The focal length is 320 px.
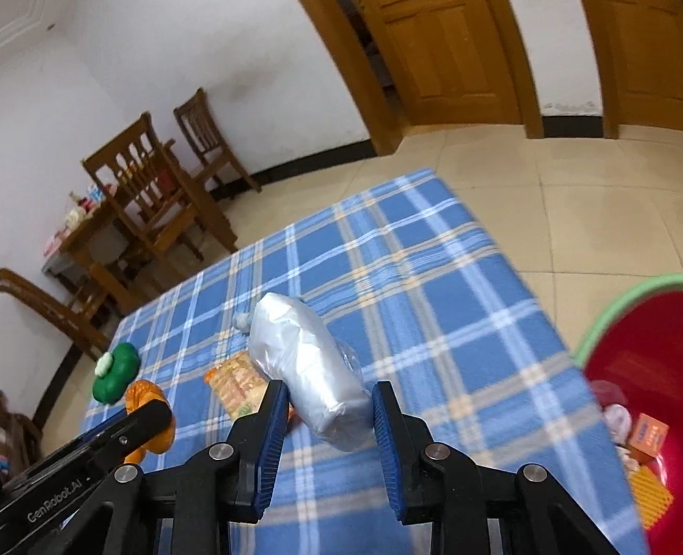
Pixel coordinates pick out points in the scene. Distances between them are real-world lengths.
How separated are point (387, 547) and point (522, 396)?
0.113 meters

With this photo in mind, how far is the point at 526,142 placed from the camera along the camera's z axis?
138.1 centimetres

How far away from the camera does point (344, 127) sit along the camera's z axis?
1835 millimetres

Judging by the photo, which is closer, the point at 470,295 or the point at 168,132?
the point at 470,295

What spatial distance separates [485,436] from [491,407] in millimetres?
18

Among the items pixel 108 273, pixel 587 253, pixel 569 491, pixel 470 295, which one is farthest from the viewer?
pixel 108 273

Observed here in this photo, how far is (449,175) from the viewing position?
1424 mm

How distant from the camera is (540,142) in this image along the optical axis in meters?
1.334

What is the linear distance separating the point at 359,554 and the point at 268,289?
0.884ft

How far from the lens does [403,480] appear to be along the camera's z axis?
0.067m

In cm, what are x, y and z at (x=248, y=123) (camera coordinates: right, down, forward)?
(-62.9, -107.2, 200.7)

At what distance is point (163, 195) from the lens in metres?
1.360

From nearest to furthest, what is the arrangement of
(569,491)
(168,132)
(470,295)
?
(569,491) < (470,295) < (168,132)

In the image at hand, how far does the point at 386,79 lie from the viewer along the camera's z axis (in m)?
1.993

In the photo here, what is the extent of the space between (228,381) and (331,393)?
0.540ft

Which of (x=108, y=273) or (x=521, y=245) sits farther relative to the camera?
(x=108, y=273)

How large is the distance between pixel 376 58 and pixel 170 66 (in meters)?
1.465

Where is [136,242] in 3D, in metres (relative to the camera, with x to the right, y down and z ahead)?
(-1.064, -0.203, 1.451)

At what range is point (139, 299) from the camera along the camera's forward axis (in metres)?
1.411

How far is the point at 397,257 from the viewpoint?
28.7 centimetres

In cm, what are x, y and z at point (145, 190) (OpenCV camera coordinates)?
(-88.3, -41.5, 125.6)

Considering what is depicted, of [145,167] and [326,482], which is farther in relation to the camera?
[145,167]

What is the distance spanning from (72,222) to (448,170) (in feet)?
6.269
